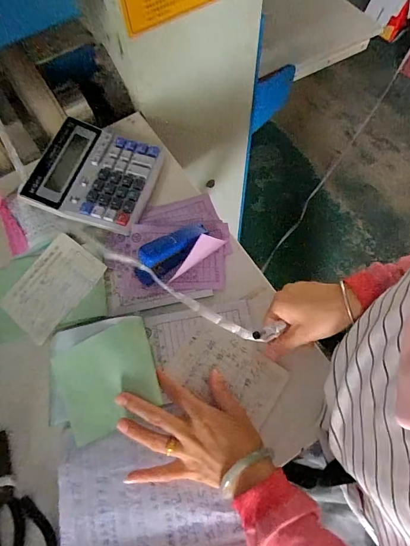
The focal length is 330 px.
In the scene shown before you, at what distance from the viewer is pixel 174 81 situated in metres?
0.569

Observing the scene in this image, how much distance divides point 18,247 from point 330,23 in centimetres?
111.2

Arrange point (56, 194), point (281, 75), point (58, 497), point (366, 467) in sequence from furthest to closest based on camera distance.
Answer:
point (281, 75), point (56, 194), point (58, 497), point (366, 467)

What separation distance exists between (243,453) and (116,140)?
1.499 ft

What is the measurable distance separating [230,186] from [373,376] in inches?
26.72

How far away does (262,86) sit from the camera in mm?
931

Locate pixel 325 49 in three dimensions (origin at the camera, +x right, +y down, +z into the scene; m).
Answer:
(0.359, -0.664, 0.985)

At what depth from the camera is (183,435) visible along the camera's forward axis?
1.131ft

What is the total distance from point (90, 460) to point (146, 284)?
0.213m

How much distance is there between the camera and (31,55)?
0.560 meters

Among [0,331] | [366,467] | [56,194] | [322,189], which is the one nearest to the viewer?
[366,467]

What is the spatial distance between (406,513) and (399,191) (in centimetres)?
164.9

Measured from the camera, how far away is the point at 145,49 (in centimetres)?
48.0

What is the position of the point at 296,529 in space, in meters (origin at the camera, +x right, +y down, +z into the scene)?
(0.079, 0.220, 0.284)

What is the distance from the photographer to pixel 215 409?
356 millimetres

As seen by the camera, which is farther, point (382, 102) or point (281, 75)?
point (382, 102)

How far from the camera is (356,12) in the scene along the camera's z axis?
1102 millimetres

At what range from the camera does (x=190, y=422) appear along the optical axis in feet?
1.147

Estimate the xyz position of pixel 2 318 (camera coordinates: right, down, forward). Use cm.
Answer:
(-26.3, 6.0, 43.1)

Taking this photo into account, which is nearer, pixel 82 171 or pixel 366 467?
pixel 366 467

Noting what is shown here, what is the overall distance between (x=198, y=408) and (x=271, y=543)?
0.423 ft

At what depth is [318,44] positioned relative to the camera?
3.248 feet
